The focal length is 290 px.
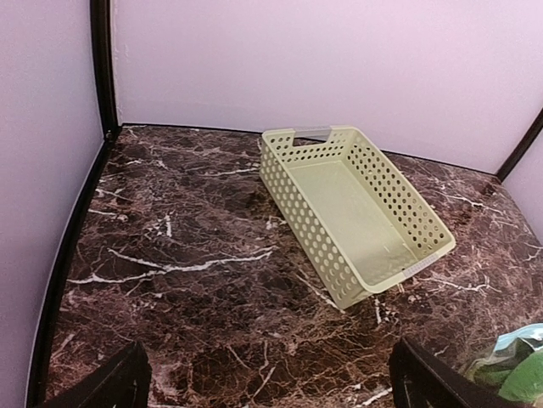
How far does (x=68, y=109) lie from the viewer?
14.40 inches

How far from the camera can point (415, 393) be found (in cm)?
7.1

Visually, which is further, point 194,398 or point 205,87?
point 205,87

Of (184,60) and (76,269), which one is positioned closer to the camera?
(76,269)

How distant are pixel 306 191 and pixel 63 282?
405 mm

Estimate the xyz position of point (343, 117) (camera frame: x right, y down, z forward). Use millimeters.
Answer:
(177, -196, 617)

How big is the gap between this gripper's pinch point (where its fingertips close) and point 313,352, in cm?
26.3

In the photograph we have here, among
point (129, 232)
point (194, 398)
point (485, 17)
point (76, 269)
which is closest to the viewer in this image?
point (194, 398)

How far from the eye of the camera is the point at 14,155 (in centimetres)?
23.8

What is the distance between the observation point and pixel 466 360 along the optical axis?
12.93 inches

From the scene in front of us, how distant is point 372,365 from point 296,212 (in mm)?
232

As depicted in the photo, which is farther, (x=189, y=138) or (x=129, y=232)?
(x=189, y=138)

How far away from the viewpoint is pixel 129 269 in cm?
34.2

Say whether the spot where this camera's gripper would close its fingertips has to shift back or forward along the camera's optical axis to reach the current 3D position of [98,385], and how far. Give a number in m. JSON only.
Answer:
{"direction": "back", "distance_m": 0.032}

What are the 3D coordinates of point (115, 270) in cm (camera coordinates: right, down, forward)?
(-19.1, 8.4, 33.6)

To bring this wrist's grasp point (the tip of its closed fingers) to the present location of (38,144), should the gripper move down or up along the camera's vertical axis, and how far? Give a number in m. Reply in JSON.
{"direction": "up", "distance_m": 0.132}

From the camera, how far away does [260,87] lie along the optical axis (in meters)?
0.549

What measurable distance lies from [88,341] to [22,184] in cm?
19.7

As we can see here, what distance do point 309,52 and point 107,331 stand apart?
0.556 meters

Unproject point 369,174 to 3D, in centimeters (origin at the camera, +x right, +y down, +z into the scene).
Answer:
(19.6, -5.7, 51.7)

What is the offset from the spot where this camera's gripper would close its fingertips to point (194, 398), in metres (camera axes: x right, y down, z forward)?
(-0.076, 0.151, 0.165)

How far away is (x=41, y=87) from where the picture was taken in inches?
11.03

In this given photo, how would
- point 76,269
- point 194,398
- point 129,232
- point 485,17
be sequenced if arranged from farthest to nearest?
1. point 485,17
2. point 129,232
3. point 76,269
4. point 194,398

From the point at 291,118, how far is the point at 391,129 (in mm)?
255

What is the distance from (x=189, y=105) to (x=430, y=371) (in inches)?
23.30

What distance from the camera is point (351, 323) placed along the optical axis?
352 mm

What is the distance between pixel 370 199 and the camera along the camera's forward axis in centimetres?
52.0
